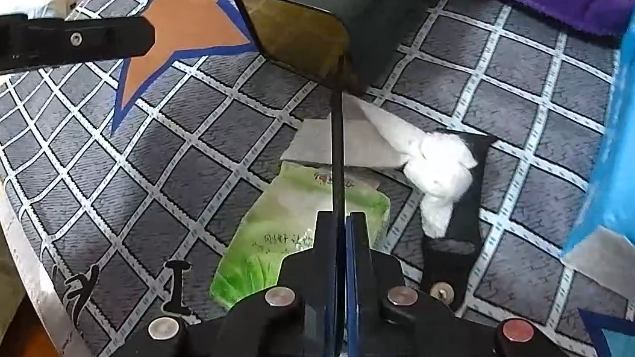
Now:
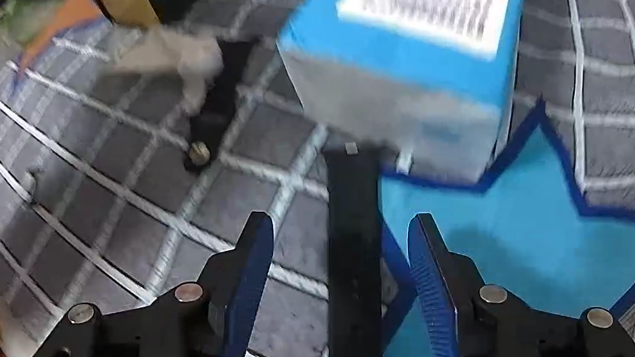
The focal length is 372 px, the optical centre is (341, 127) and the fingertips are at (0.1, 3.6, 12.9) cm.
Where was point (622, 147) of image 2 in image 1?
out of view
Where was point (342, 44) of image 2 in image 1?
out of view
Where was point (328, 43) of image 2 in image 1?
out of view
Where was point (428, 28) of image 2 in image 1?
out of view
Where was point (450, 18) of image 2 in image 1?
out of view
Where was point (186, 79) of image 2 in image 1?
[421, 192]
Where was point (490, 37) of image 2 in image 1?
out of view
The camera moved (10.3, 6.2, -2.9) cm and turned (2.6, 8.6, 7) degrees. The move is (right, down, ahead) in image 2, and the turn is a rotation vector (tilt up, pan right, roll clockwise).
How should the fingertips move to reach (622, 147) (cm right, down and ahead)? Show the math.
Match in image 1: out of view, so can't triangulate
Depth by eye ≈ 14.7 cm
Right of the camera ≈ 14.1 cm
Down from the camera ≈ 1.0 cm
From the fingertips = (right, down, depth) - fingertips = (14.1, 1.0, 14.7) - (0.1, 3.6, 12.9) = (14.0, -2.6, 1.8) cm
Is that point where the fingertips would close? no
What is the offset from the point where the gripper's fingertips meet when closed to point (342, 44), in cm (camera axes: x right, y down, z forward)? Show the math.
Match in image 1: out of view, so can't triangulate
Depth by eye ≈ 13.4 cm
Right of the camera = (x - centre x) · depth / focal length = (342 - 341) · 13.4 / 372 = 0.0 cm
Down from the camera = (y - centre y) · depth / focal length = (44 - 127) · 13.4 / 372 = -3.0 cm
From the fingertips = (right, down, depth) - fingertips = (0.0, -3.0, 13.4) - (0.1, 3.6, 12.9) = (-0.1, -6.6, 0.5) cm
Is that point where the fingertips would close? no
